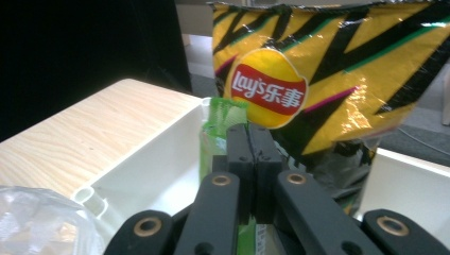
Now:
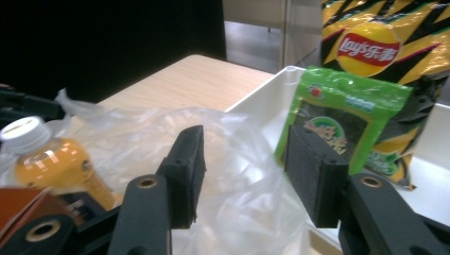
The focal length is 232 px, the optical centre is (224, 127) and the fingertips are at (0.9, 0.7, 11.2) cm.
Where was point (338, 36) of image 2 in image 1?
[229, 68]
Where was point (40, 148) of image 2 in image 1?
out of view
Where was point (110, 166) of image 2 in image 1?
out of view
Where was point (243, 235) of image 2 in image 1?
out of view
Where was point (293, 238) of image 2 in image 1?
out of view
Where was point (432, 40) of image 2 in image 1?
[346, 81]
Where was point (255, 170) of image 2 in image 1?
out of view
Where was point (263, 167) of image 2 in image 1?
out of view
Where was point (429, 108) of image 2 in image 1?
[361, 179]
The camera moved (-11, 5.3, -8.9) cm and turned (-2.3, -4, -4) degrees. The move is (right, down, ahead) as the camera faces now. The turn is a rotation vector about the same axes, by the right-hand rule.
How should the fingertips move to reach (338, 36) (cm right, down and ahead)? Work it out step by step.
In image 1: (229, 68)
Lens distortion: small
Corrected for the turn = (229, 68) rotated by (2.3, 4, 4) degrees = (250, 59)
Disparity in x = 250 - 338 = -88 px
Pixels from centre = 250 - 224 = 26 px
Depth = (focal length × move right - pixels from centre × move ahead) / disparity = (232 × (-11) - 26 × (-8.9)) / (-88) = (-2552 - (-231.4)) / (-88) = -2320.6 / (-88) = 26.4 cm
Right of the camera = (x - centre x) × depth / focal length = (338 - 224) × 26.4 / 232 = 13.0 cm
Down from the camera = (y - centre y) × depth / focal length = (36 - 127) × 26.4 / 232 = -10.4 cm
From the fingertips = (right, down, depth) - fingertips = (13.0, -10.4, 26.4) - (0.9, 0.7, 11.2) = (12.1, -11.1, 15.2) cm
Would closing now pinch that exact spot? no
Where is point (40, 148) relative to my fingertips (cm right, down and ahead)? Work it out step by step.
In image 1: out of view, so can't triangulate
Depth by eye ≈ 19.7 cm
Right of the camera ≈ -15.8 cm
Down from the camera ≈ 1.7 cm
From the fingertips = (right, down, depth) - fingertips = (-15.8, 1.7, 19.7) - (0.9, 0.7, 11.2) = (-16.7, 1.0, 8.5) cm
Would closing now pinch that exact spot? no
